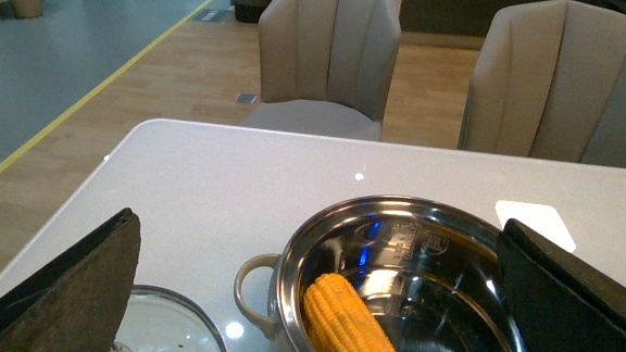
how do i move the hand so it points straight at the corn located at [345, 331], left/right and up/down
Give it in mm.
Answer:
right: 46 mm, then down: 243 mm
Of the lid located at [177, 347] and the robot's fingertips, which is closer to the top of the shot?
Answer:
the robot's fingertips
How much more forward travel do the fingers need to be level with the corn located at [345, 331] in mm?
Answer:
147 mm
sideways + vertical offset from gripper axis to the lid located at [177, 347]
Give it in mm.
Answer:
left: 112 mm, then down: 341 mm
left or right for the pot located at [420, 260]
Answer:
right
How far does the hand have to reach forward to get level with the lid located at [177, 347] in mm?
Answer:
200 mm
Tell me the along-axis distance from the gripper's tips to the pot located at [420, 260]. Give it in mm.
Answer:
240 mm
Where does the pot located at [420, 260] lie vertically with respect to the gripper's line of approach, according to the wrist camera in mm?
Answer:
down: 259 mm
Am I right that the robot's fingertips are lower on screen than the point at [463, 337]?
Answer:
no
